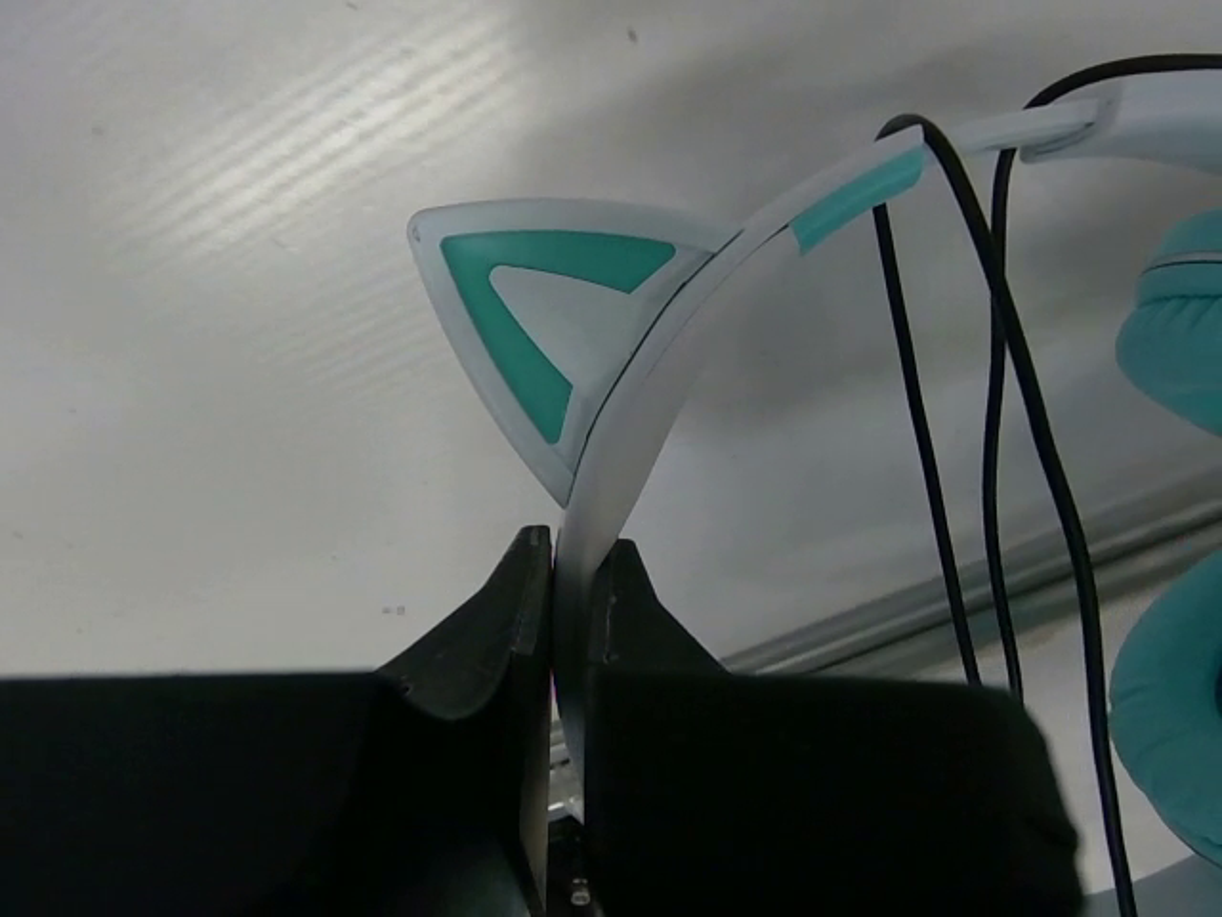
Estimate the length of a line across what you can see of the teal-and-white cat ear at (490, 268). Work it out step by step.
True size ≈ 4.0 cm
Edges: (411, 218), (631, 356)
Apparent size = sqrt((631 - 411)^2 + (356 - 218)^2) = 260 px
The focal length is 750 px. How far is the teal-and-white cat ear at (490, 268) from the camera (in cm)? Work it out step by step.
Distance from the camera = focal length * true size / apparent size = 750 * 4.0 / 260 = 11.5 cm
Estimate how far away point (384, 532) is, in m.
0.271
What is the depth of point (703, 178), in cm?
21.7
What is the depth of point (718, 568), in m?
0.288
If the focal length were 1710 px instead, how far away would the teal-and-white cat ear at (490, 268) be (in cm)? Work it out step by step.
Distance from the camera = focal length * true size / apparent size = 1710 * 4.0 / 260 = 26.3 cm
